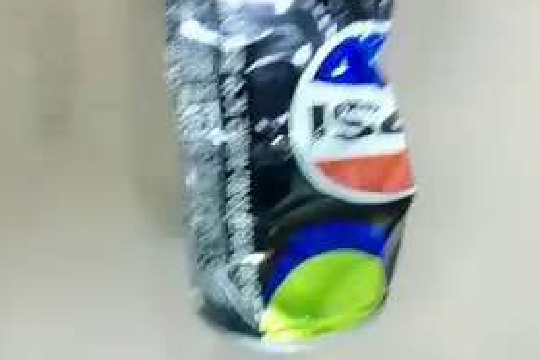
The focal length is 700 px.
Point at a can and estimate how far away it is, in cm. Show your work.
Location: (293, 95)
Endpoints: (167, 80), (384, 72)
Size in pixels = √((384 - 167)² + (80 - 72)²) = 217 px
True size ≈ 4.3 cm
Depth = focal length × true size / size in pixels = 700 × 4.3 / 217 = 13.9 cm
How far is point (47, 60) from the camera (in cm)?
16.7
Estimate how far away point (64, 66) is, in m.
0.17
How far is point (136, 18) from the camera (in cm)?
16.3
